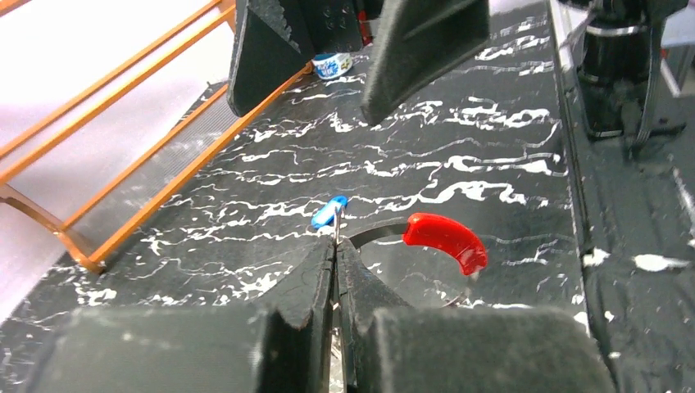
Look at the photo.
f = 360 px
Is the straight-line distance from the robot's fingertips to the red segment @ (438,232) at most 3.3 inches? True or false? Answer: true
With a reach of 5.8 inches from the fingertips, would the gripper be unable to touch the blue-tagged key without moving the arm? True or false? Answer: true
